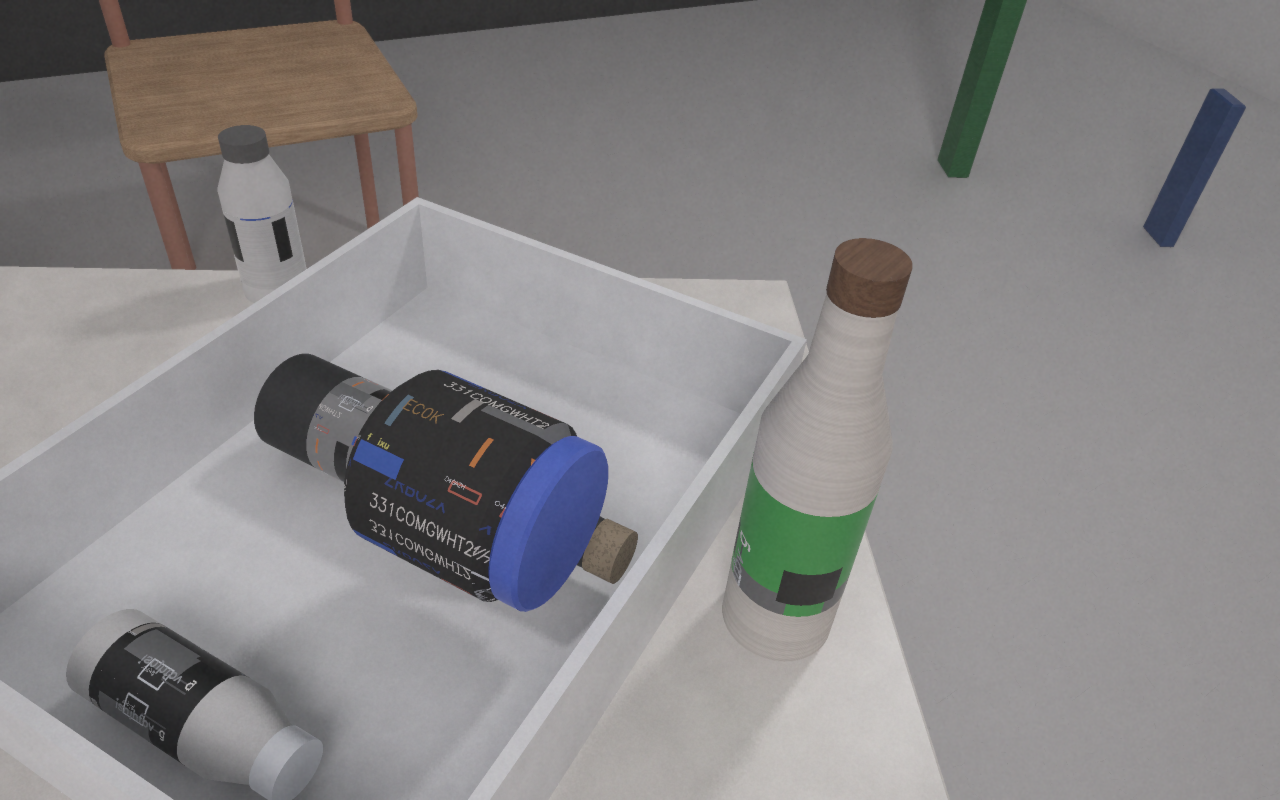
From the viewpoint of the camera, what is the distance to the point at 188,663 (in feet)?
1.380

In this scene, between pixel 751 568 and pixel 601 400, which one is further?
pixel 601 400

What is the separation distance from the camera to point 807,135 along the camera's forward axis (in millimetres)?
2568

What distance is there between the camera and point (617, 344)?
0.652 metres

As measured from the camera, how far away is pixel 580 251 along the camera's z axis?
2.065 metres

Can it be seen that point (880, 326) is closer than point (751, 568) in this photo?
Yes

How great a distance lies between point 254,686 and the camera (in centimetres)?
42.1

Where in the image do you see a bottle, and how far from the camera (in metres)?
(258, 212), 0.641 metres

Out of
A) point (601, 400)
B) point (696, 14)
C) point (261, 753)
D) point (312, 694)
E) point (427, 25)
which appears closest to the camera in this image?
point (261, 753)

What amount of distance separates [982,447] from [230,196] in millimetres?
1388

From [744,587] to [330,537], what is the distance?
0.773 feet

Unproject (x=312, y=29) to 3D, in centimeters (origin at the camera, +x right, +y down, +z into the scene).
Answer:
(-59.9, -67.8, 172.0)

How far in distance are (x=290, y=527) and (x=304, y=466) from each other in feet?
0.158

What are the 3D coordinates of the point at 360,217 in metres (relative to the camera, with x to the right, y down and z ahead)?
(-0.627, -0.409, 2.109)

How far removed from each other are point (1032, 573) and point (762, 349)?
1072 millimetres

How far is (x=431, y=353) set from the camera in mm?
658

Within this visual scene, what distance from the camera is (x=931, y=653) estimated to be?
134.7cm

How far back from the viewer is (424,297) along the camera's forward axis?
707mm
